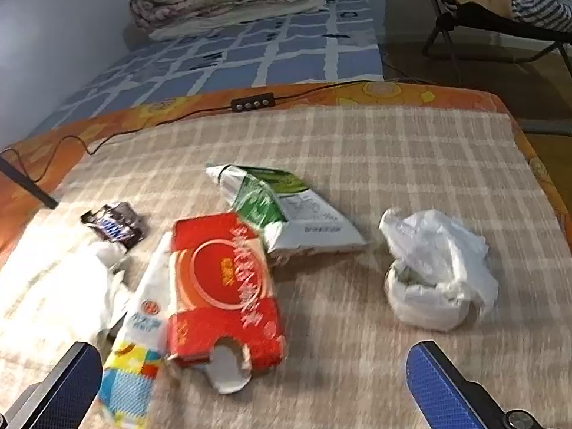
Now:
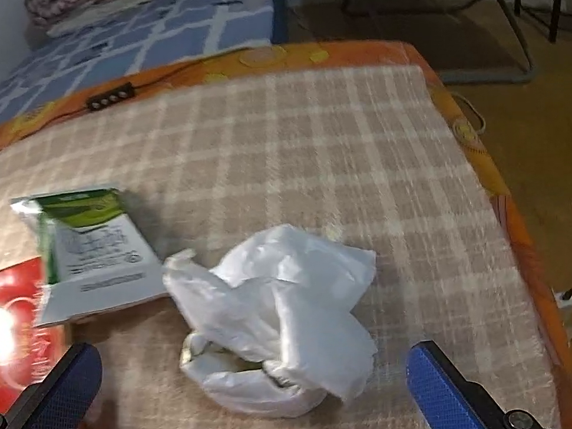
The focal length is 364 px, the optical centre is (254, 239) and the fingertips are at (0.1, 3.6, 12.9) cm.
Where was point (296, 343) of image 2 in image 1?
[464, 267]
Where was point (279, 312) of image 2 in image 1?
[451, 251]
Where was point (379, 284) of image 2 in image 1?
[489, 256]
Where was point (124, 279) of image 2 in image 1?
[330, 228]
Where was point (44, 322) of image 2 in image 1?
[277, 248]
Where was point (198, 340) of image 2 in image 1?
[400, 265]
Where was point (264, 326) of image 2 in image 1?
[441, 259]
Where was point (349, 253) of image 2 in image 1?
[473, 233]
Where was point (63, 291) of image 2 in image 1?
[293, 228]
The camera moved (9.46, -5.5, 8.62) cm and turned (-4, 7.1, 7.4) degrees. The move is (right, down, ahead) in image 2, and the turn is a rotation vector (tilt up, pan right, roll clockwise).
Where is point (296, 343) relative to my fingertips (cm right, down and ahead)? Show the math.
Match in image 1: (464, 267)
Lens distortion: large, but it has little effect on this depth
Corrected for the turn = (464, 267) rotated by (4, -7.1, -7.4) degrees = (408, 218)
Parallax in y = 218 − 343 = -125 px
Pixels from centre = 218 − 239 = -21 px
Depth = (focal length × move down − pixels from centre × move ahead) ÷ parallax = (364 × (-5.5) − (-21) × 8.62) ÷ (-125) = (-2002 − (-181.02)) ÷ (-125) = -1820.98 ÷ (-125) = 14.6 cm
Right of the camera = (x − centre x) × depth ÷ focal length = (296 − 254) × 14.6 ÷ 364 = 1.7 cm
Down from the camera = (y − centre y) × depth ÷ focal length = (343 − 239) × 14.6 ÷ 364 = 4.2 cm
Offset = (right, down, depth) − fingertips = (1.7, 4.2, 14.6) − (0.1, 3.6, 12.9) = (1.6, 0.6, 1.7) cm
Would the fingertips close on that exact spot? maybe
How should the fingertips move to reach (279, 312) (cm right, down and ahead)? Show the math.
Match in image 1: (451, 251)
Lens distortion: too large to triangulate
Estimated depth ≈ 15.1 cm
Right of the camera = (x − centre x) × depth ÷ focal length = (279 − 254) × 15.1 ÷ 364 = 1.0 cm
Down from the camera = (y − centre y) × depth ÷ focal length = (312 − 239) × 15.1 ÷ 364 = 3.0 cm
Offset = (right, down, depth) − fingertips = (1.0, 3.0, 15.1) − (0.1, 3.6, 12.9) = (0.9, -0.6, 2.2) cm
Would the fingertips close on that exact spot? no
